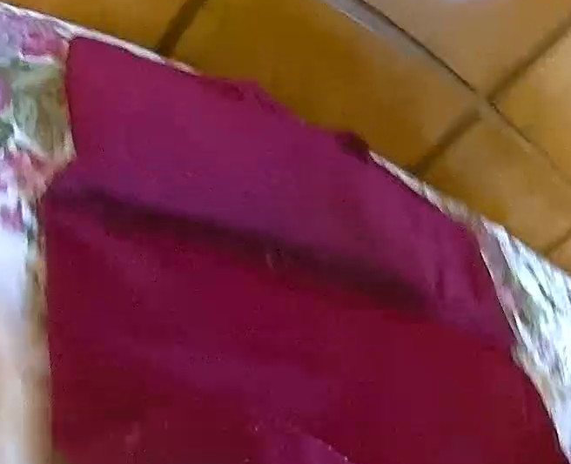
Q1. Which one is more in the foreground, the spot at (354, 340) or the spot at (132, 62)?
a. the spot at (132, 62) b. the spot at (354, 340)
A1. b. the spot at (354, 340)

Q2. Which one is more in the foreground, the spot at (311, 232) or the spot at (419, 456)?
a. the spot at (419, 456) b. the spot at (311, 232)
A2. a. the spot at (419, 456)

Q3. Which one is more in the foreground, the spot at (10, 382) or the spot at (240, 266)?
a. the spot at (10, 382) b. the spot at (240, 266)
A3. a. the spot at (10, 382)

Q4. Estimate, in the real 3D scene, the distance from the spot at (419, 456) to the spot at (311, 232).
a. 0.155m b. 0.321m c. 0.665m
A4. a. 0.155m

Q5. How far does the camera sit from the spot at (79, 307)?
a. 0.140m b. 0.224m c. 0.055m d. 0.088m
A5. b. 0.224m

